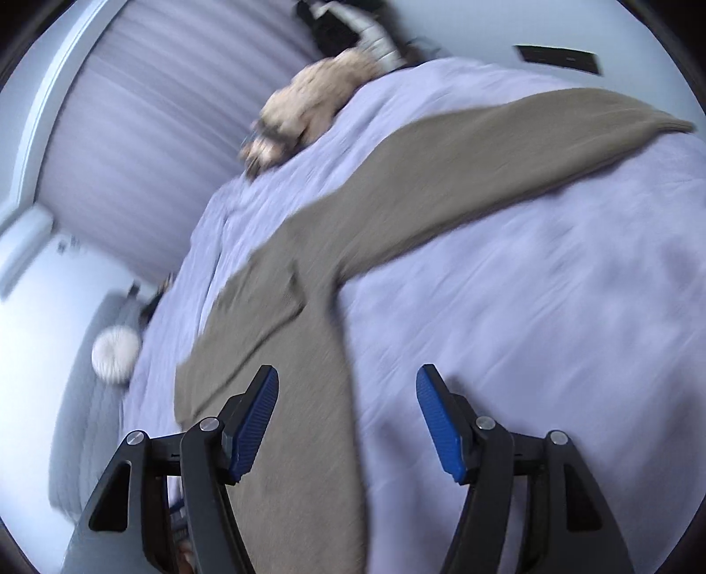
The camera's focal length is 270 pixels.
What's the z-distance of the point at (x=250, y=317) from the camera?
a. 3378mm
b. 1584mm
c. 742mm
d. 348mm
d.
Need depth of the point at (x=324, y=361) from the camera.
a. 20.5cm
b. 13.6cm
a.
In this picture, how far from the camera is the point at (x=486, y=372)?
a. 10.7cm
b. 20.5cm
a.
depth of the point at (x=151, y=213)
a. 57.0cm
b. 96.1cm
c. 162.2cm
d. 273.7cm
c.
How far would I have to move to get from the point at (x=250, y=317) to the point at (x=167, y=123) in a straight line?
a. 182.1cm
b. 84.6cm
a.
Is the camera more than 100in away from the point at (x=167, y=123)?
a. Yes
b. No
b.
